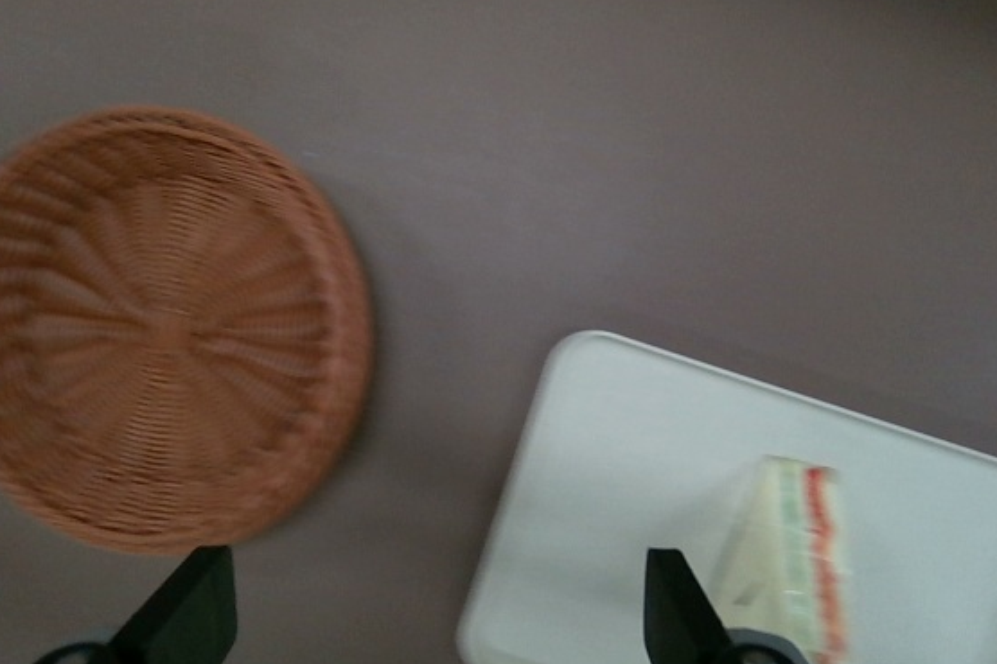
Query: How far are the sandwich at x=793, y=562 and the cream tray at x=636, y=469 from each other? Answer in mm.
Result: Roughly 117 millimetres.
Query: Do you know how wide the sandwich at x=793, y=562 is? Answer in mm.
Result: It's about 84 millimetres across.
Query: Report the depth value at the reddish-brown wicker basket at x=148, y=325. Answer in mm.
Result: About 498 millimetres.
Query: Measure the sandwich at x=793, y=562 for me, longest side. Answer in mm.
Result: About 120 millimetres, I think.
